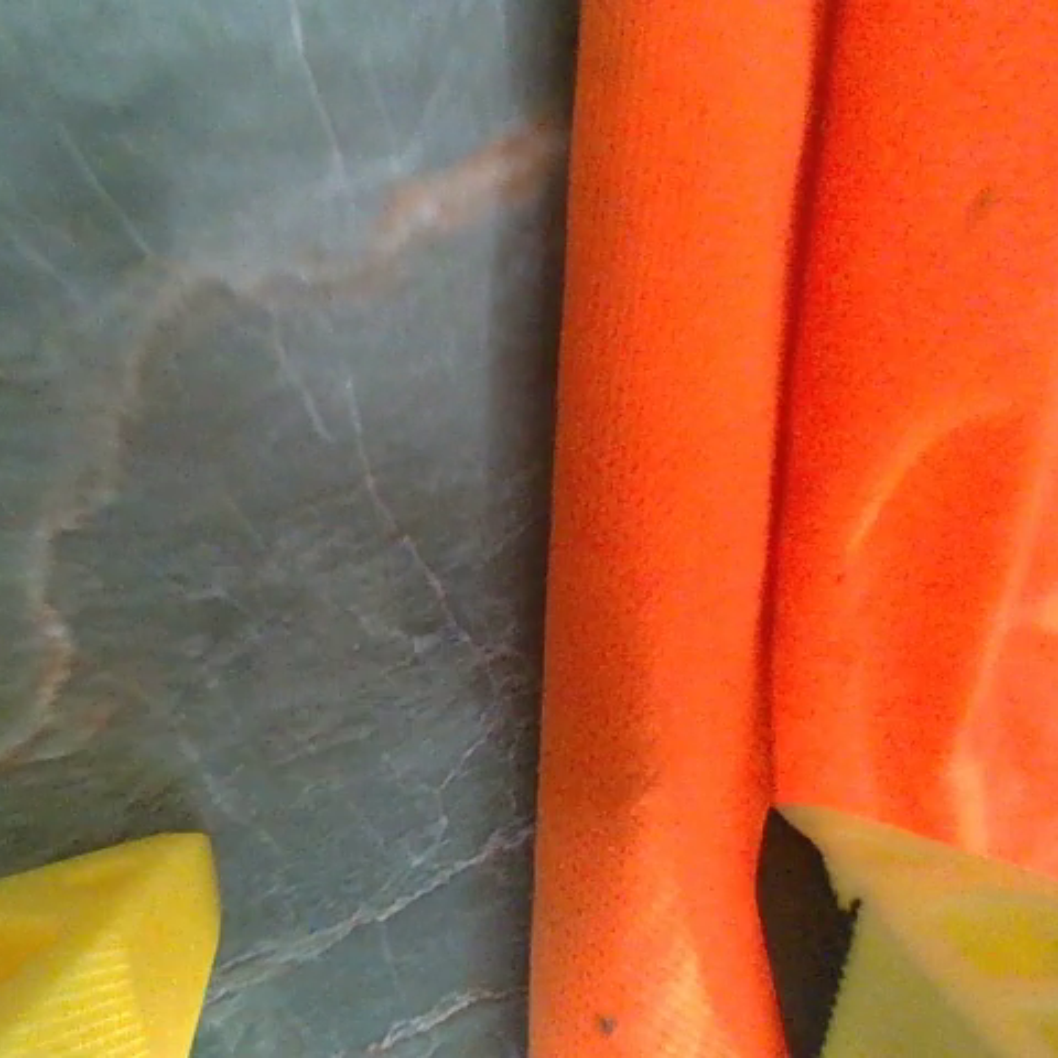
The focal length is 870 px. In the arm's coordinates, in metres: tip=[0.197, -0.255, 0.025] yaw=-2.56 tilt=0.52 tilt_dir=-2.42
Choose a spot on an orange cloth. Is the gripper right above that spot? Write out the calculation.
Orange cloth: at (966, 673)
Going straight down, the gripper lands at: (424, 775)
Gap right in the picture: about 0.072 m
Gap up in the picture: about 0.003 m
Picture right, in the arm's axes = (cos(yaw), sin(yaw)) = (cos(-2.56), sin(-2.56)) = (-0.836, -0.549)
Picture up, in the arm's axes = (-sin(yaw), cos(yaw)) = (0.549, -0.836)
Move = gap right * picture right + gap up * picture up = 0.072 * (-0.836, -0.549) + 0.003 * (0.549, -0.836) = (-0.059, -0.042) m
Goal = tip + move = (0.197, -0.255) + (-0.059, -0.042) = (0.138, -0.297) m
Distance to move = sqrt((-0.059)^2 + (-0.042)^2) = 0.072 m
Lined up (within 0.02 m)? 0.072 >= 0.02, so no
